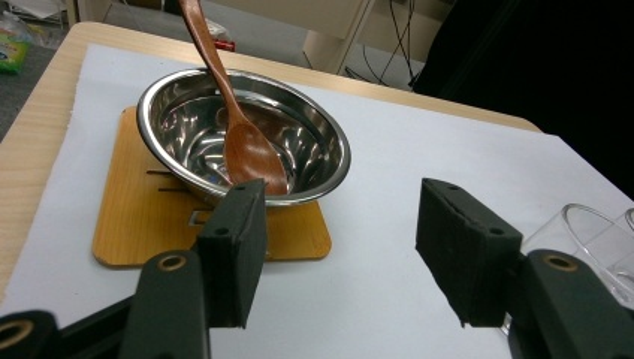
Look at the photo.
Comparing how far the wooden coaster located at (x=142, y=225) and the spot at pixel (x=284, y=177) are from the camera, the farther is the spot at pixel (x=284, y=177).
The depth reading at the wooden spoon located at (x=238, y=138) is 22.6 centimetres.
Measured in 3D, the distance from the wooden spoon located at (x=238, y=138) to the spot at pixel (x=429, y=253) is 16.7 centimetres.
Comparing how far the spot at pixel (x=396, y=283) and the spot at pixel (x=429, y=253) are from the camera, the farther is the spot at pixel (x=396, y=283).
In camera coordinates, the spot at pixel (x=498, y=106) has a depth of 147.3 centimetres.
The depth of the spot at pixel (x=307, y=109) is 25.8 centimetres.
